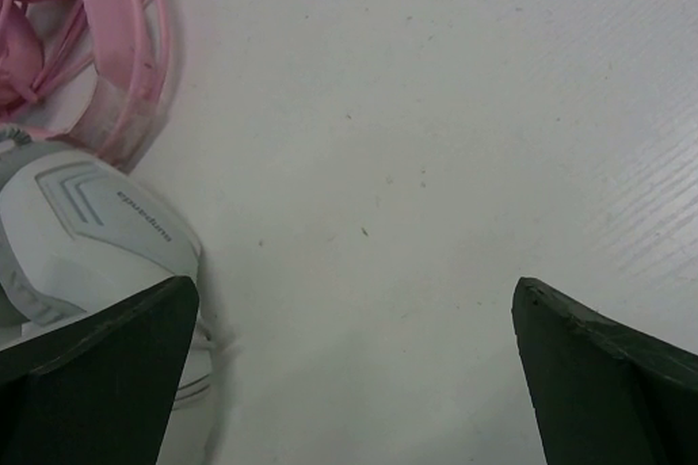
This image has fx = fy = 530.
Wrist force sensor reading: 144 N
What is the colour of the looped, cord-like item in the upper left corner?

Pink.

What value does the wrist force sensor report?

144 N.

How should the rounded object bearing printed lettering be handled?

Grip it gently, avoiding its thin strands.

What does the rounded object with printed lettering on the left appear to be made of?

Its outer shell appears to be made of plastic.

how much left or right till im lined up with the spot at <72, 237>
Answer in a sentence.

The lateral move that lines the hand up with the spot at <72, 237> is 13.5 cm left.

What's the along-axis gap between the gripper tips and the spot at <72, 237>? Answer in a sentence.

Projected onto the approach axis, the distance from the fingertips to the spot at <72, 237> comes to 7.1 cm.

